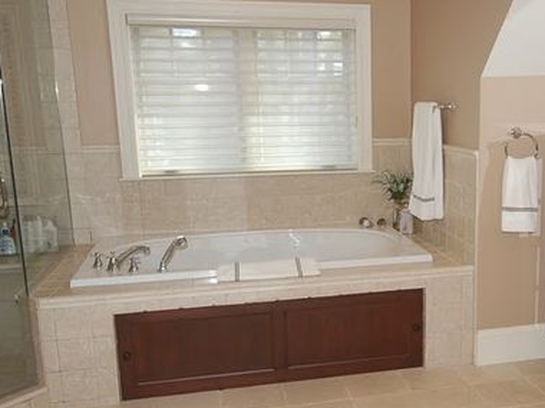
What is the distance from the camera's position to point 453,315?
3646mm

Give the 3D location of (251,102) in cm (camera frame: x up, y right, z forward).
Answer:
(69, -12, 466)

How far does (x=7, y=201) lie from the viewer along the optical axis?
149 inches

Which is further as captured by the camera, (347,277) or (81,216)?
(81,216)

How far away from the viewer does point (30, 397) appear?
11.2 ft

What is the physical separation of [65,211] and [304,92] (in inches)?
68.6

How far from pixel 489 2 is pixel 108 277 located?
2429 millimetres

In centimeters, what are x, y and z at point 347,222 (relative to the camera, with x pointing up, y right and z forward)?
(-13, 55, 473)

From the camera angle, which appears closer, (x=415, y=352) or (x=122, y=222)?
(x=415, y=352)

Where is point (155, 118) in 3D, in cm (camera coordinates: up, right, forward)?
(56, -74, 462)

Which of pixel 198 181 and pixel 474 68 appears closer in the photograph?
pixel 474 68

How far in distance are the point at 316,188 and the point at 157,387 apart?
70.9 inches

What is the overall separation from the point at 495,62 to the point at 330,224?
1.79 meters

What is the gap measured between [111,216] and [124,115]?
67 cm

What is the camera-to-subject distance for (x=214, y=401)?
3.47 m

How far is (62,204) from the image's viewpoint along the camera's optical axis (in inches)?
177

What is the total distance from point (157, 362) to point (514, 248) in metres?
2.04

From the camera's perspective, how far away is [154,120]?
4.62 meters

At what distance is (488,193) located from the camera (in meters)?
3.54

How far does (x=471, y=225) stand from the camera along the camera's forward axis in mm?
3624

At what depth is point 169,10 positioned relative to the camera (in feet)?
14.6
